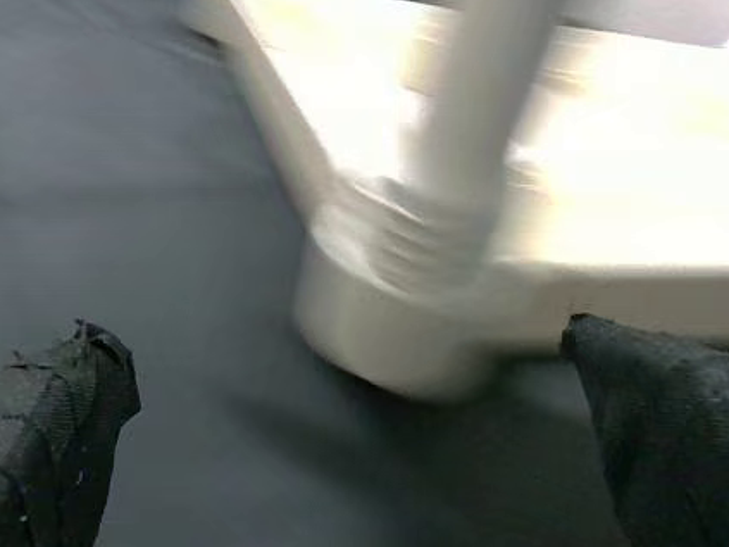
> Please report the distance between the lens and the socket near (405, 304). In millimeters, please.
177 millimeters or so.
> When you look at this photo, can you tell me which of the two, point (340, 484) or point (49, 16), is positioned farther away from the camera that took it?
Probably point (49, 16).
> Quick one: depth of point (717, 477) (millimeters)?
It's roughly 74 millimeters from the lens.
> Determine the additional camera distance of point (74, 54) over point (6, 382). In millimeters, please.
by 349 millimeters
